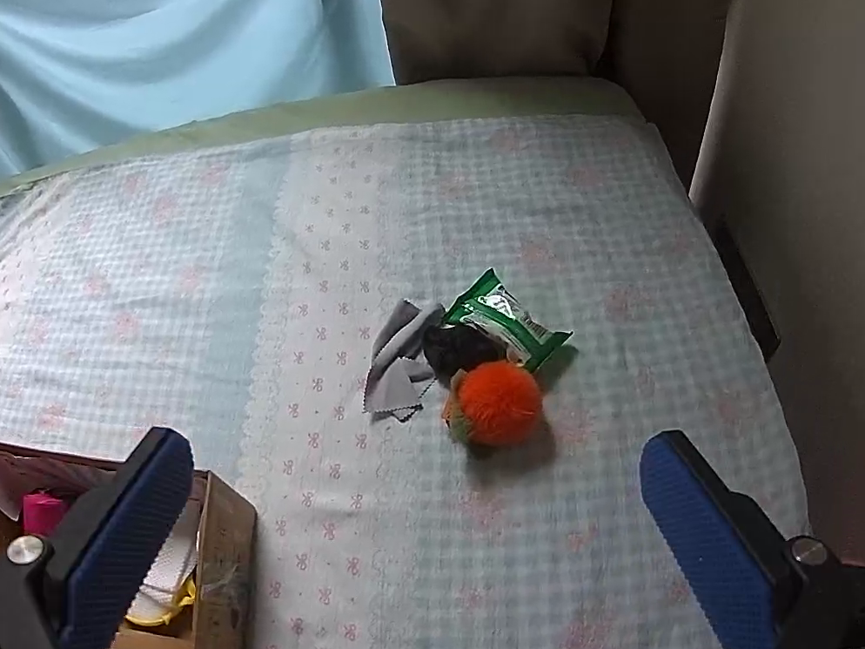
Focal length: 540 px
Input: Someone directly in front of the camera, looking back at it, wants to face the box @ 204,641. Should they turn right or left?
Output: right
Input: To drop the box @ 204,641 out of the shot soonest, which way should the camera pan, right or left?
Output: right
